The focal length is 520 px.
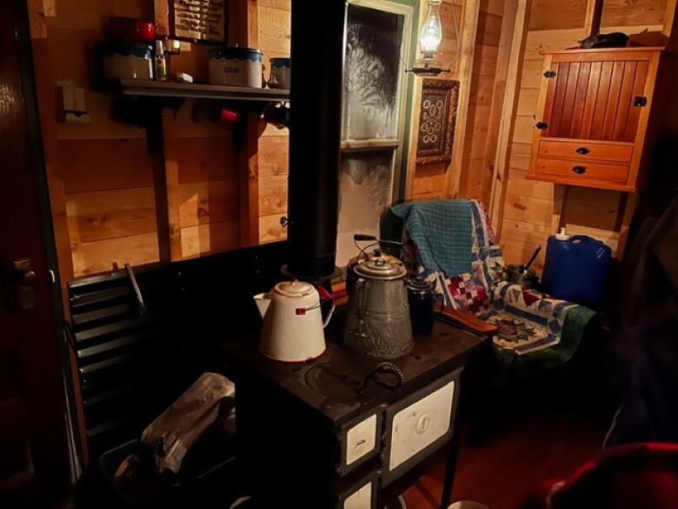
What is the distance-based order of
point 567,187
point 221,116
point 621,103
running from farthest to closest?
point 567,187 > point 621,103 > point 221,116

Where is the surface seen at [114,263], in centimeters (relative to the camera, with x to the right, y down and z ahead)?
(-77, 3, 178)

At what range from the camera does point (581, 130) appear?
257 cm

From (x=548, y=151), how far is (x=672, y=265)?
0.80 m

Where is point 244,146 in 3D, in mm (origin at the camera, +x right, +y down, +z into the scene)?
(-357, -408, 1969)

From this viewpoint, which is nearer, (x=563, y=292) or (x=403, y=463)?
(x=403, y=463)

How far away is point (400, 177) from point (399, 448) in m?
1.50

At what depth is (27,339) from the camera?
1.62m

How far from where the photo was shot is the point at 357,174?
2451 millimetres

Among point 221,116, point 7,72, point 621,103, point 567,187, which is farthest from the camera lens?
point 567,187

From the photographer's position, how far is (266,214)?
2.11m

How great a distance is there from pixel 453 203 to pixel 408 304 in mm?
1269

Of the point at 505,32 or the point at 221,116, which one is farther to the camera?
the point at 505,32

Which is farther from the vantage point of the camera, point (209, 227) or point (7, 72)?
point (209, 227)

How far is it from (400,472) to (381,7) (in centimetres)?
190

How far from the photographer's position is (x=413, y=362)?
154 cm

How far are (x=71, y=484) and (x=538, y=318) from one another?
2132 millimetres

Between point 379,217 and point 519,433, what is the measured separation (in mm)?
1247

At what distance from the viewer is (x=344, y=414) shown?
128 centimetres

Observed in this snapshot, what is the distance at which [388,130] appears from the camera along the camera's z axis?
253cm

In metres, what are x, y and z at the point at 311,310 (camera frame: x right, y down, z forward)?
(-0.08, 0.16, 1.47)

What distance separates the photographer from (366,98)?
93.4 inches

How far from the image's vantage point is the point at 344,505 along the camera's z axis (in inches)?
54.1
